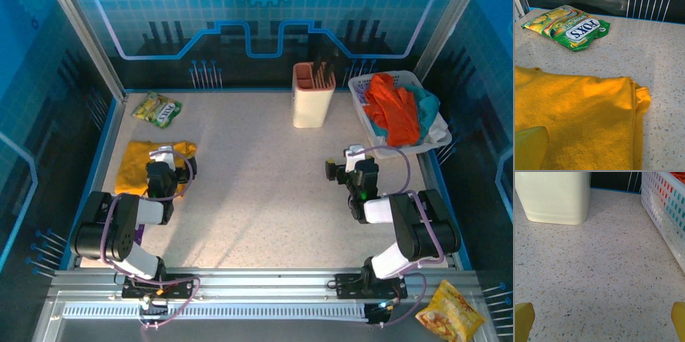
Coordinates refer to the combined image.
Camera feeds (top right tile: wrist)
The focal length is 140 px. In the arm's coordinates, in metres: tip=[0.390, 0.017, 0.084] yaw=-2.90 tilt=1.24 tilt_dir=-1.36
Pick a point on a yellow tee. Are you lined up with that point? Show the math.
Yellow tee: at (568, 109)
Where the gripper would land if it went straight down: (611, 156)
Error right in the picture ~ -0.052 m
Error up in the picture ~ 0.051 m
Picture right, in the arm's axes = (cos(yaw), sin(yaw)) = (cos(-2.90), sin(-2.90)) = (-0.971, -0.239)
Picture up, in the arm's axes = (-sin(yaw), cos(yaw)) = (0.239, -0.971)
Move = error right * picture right + error up * picture up = -0.052 * (-0.971, -0.239) + 0.051 * (0.239, -0.971) = (0.063, -0.037) m
Goal = tip + move = (0.390, 0.017) + (0.063, -0.037) = (0.453, -0.020) m
Length of the move = sqrt(0.063**2 + (-0.037)**2) = 0.073 m
Lined up (within 0.02 m)? 0.073 >= 0.02, so no
